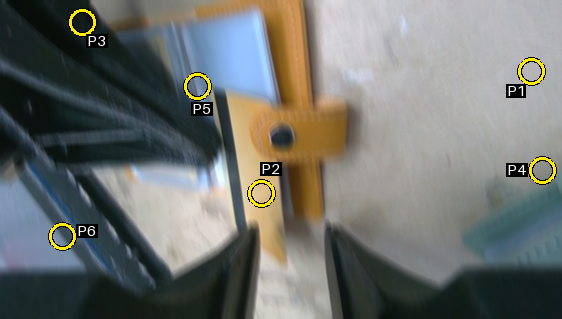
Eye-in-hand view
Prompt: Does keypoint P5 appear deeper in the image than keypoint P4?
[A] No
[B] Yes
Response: [B]

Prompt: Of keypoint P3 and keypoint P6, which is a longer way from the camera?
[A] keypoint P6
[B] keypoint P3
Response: [A]

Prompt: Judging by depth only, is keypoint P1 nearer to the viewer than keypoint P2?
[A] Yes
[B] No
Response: [A]

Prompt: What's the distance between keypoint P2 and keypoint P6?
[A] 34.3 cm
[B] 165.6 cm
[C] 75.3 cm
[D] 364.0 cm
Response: [A]

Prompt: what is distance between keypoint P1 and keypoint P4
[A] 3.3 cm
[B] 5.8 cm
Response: [A]

